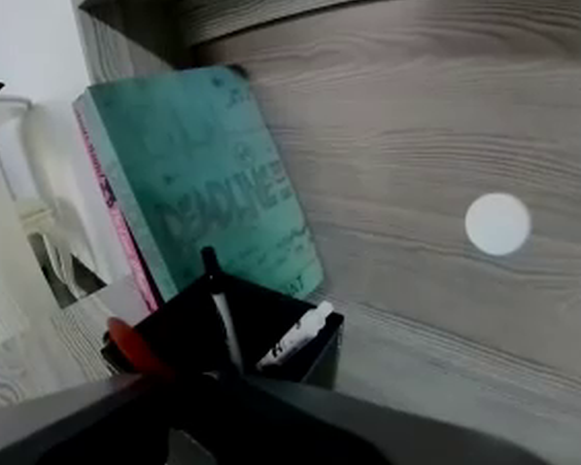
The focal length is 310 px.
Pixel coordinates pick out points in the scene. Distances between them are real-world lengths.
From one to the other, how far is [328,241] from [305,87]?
0.15m

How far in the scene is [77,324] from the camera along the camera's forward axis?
0.29 metres

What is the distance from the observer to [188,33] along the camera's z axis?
11.68 inches

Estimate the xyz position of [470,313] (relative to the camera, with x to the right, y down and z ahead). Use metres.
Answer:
(0.163, 0.071, 0.275)

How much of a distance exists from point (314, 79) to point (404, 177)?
113 millimetres

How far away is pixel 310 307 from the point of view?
16.1 centimetres

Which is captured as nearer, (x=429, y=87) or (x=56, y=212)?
(x=429, y=87)

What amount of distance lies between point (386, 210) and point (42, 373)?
0.36 metres

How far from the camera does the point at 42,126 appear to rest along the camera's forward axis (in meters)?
0.78

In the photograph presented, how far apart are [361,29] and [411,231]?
16.8 centimetres

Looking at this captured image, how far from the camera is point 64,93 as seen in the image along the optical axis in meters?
0.58

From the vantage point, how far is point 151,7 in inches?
10.19

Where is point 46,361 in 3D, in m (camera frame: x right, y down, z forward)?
(-0.241, 0.139, 0.241)

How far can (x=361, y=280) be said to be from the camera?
1.090 ft

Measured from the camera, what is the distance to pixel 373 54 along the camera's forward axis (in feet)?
0.75

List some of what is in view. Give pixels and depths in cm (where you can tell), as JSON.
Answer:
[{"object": "thin black pen", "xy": [219, 303]}, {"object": "white marker", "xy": [299, 326], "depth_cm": 14.9}]

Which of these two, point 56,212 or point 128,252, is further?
point 56,212

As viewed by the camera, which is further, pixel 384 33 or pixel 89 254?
pixel 89 254
